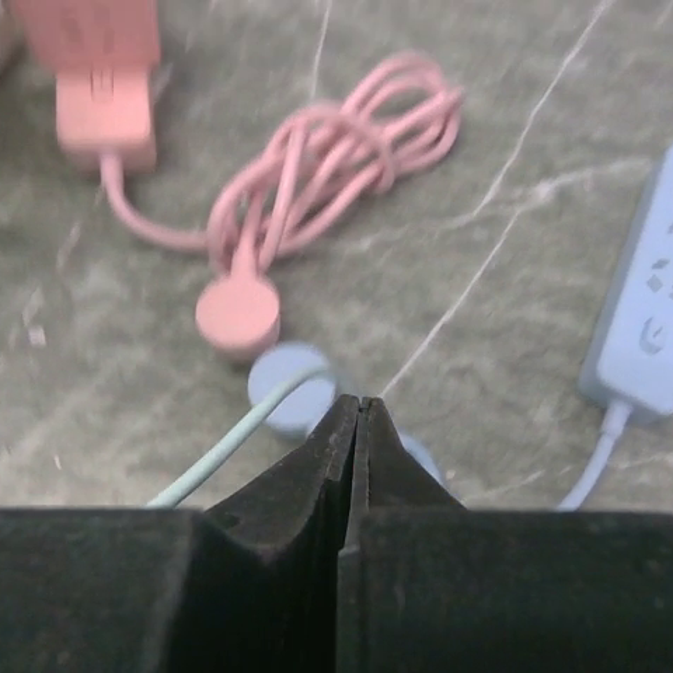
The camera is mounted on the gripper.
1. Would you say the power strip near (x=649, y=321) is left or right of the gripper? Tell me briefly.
The power strip near (x=649, y=321)? right.
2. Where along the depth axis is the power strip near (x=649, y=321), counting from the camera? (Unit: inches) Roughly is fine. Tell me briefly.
Roughly 12 inches.
